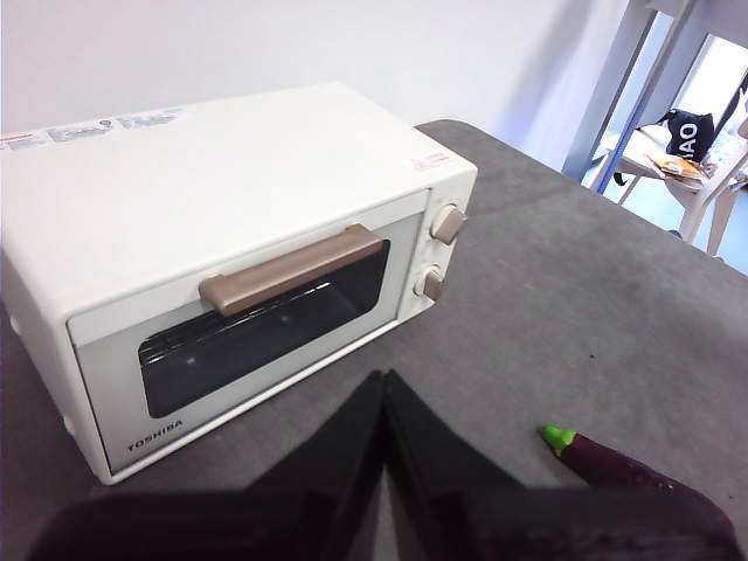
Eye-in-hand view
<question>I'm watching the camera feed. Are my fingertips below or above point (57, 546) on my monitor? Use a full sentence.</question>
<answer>The fingertips appear above point (57, 546) in the image.</answer>
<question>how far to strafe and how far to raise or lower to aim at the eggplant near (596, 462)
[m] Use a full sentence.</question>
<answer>The lateral and vertical move bringing the gripper in line with the eggplant near (596, 462) is 0.189 metres right and 0.246 metres down.</answer>
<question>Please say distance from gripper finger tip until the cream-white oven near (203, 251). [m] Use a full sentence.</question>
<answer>The cream-white oven near (203, 251) lies roughly 0.243 metres from the fingertips.</answer>
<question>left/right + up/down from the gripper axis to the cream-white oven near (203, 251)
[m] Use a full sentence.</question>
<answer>Aligning the claw with the cream-white oven near (203, 251) in the gripper frame takes 0.113 metres left and 0.029 metres down.</answer>
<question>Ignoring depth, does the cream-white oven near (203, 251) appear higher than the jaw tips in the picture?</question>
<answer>Yes.</answer>
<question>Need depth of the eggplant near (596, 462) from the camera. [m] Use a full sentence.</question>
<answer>The camera is separated from the eggplant near (596, 462) by 0.474 metres.</answer>
